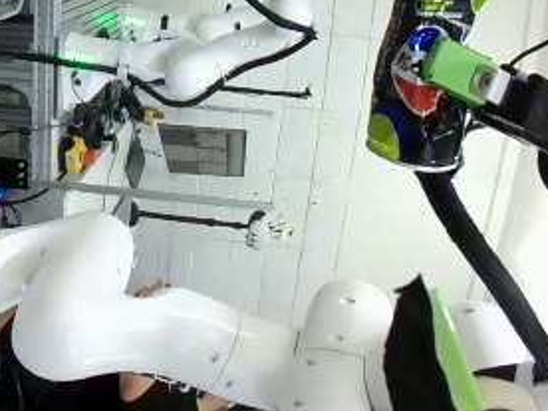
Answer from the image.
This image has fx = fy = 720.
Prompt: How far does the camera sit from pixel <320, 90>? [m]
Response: ~3.36 meters

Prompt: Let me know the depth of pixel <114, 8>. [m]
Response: ~2.47 meters

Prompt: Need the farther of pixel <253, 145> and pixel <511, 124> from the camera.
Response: pixel <253, 145>

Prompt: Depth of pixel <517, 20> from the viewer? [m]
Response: ~3.25 meters

